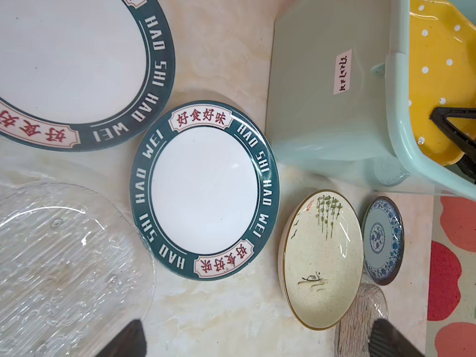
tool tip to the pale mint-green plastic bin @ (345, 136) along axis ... 179 millimeters.
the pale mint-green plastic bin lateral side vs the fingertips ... Right.
